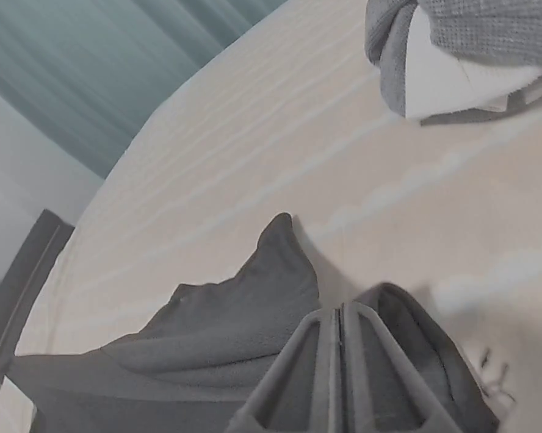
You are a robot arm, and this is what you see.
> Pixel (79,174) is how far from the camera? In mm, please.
2399 millimeters
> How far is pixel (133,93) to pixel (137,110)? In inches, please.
5.0 inches
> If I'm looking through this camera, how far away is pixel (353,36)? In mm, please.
370 millimeters
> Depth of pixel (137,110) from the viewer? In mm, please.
1858 millimeters
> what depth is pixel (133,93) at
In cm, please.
175.4 centimeters
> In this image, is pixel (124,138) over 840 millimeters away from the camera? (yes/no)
yes
